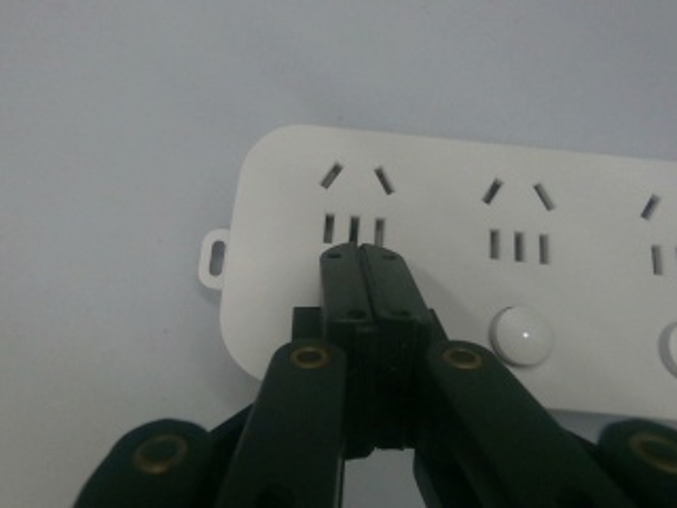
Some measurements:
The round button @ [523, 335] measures 1.5 cm across.
